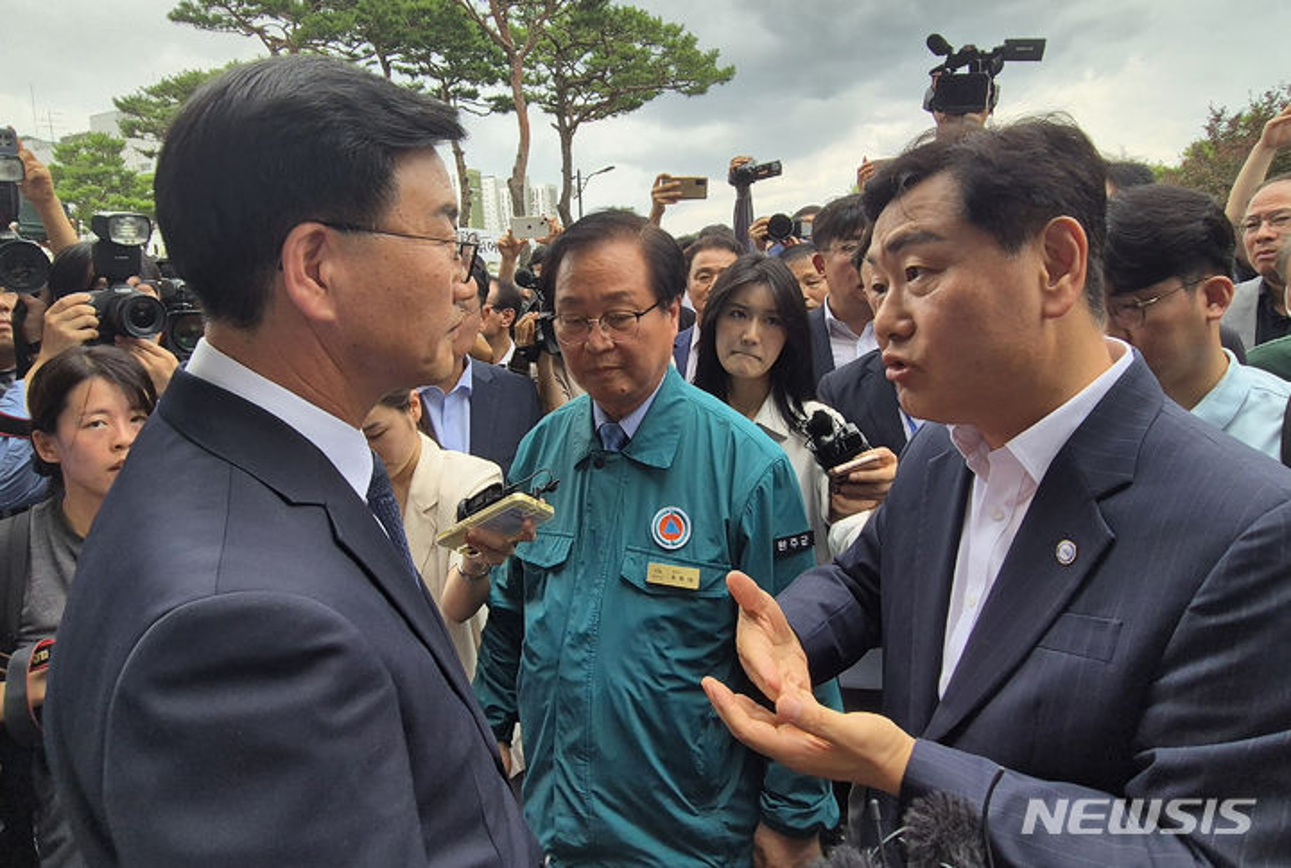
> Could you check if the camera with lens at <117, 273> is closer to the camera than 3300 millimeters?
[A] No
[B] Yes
B
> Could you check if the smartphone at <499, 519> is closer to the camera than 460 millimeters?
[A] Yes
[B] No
B
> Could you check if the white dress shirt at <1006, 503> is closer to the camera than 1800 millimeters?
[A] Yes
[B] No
A
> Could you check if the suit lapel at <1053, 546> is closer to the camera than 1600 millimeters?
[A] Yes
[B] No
A
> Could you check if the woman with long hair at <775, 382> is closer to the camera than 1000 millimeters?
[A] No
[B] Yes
A
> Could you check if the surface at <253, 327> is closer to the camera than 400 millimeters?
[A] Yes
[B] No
B
